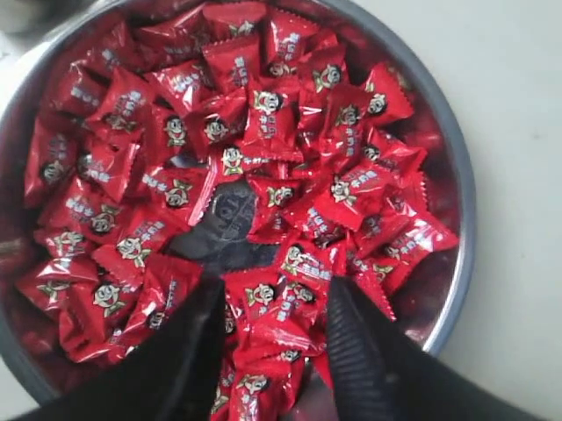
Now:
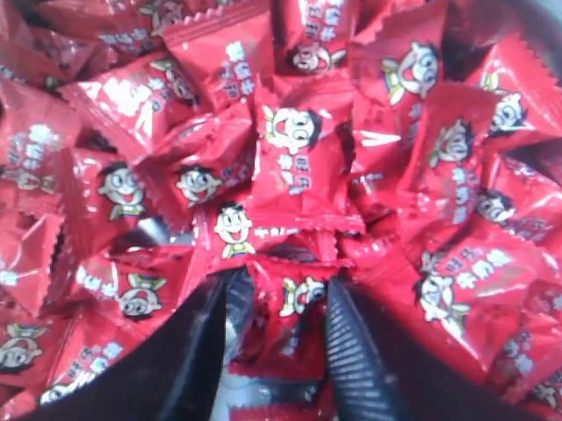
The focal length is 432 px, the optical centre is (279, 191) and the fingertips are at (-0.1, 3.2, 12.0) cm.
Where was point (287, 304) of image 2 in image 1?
[270, 200]
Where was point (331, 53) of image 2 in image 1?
[290, 67]
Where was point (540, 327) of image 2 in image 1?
[387, 212]
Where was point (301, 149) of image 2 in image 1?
[272, 112]
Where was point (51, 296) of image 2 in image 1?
[126, 192]
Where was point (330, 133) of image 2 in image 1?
[287, 106]
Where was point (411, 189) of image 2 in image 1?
[325, 137]
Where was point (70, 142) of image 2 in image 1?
[150, 102]
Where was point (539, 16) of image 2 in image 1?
[392, 56]
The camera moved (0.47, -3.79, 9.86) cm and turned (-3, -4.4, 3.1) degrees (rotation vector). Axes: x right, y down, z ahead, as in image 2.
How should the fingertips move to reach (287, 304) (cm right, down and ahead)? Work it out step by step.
Same point in image 1: (270, 200)
Lens distortion: small
With the camera's turn undone = (270, 200) rotated by (3, 4.4, -3.1) degrees = (303, 177)
Shift in y = 177 - 304 = -127 px
Pixels from centre = 177 - 191 = -14 px
Depth = (focal length × move down - pixels from centre × move ahead) / shift = (432 × (-3.79) - (-14) × 9.86) / (-127) = (-1637.28 - (-138.04)) / (-127) = -1499.24 / (-127) = 11.8 cm
Right of the camera = (x - centre x) × depth / focal length = (287 - 279) × 11.8 / 432 = 0.2 cm
Down from the camera = (y - centre y) × depth / focal length = (304 - 191) × 11.8 / 432 = 3.1 cm
Offset = (right, down, depth) - fingertips = (0.2, 3.1, 11.8) - (-0.1, 3.2, 12.0) = (0.3, -0.1, -0.2) cm
Between the fingers? yes
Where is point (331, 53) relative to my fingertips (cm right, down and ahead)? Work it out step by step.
Same point in image 1: (290, 67)
Lens distortion: small, but the point shifts too little to triangulate reliably
Depth by eye ≈ 12.1 cm
Right of the camera = (x - centre x) × depth / focal length = (331 - 279) × 12.1 / 432 = 1.5 cm
Down from the camera = (y - centre y) × depth / focal length = (53 - 191) × 12.1 / 432 = -3.9 cm
Offset = (right, down, depth) - fingertips = (1.5, -3.9, 12.1) - (-0.1, 3.2, 12.0) = (1.6, -7.1, 0.1) cm
Between the fingers? no
